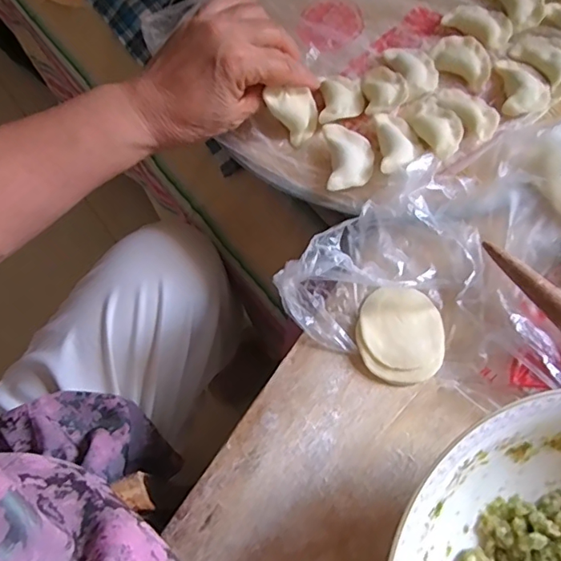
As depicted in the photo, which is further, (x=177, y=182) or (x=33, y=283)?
(x=33, y=283)

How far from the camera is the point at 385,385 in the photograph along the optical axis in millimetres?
318

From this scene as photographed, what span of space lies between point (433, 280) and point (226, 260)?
256 millimetres

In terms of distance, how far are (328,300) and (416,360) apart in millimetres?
68

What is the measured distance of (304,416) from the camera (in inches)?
12.25

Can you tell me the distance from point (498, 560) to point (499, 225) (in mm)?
207

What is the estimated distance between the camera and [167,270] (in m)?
0.427

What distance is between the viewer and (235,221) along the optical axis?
0.501 m

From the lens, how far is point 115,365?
1.351ft

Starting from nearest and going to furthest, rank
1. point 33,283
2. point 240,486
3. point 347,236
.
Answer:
point 240,486, point 347,236, point 33,283

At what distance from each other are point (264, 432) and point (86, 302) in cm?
20.7

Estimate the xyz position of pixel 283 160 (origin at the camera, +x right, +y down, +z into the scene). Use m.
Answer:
(0.002, -0.090, 0.372)

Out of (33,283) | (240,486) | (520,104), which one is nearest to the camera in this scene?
(240,486)

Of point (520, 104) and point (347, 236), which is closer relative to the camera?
point (347, 236)

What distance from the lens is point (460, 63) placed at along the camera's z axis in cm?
39.9

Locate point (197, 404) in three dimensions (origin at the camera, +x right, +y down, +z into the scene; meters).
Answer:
(-0.082, 0.122, 0.492)

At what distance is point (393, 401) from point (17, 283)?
0.719 metres

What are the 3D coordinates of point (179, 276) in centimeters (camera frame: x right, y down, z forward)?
(-8.7, -0.4, 43.3)

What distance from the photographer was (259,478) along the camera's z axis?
29.8 cm

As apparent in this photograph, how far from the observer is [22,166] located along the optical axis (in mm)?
310

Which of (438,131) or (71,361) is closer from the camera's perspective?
(438,131)

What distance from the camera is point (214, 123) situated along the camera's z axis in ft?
1.137
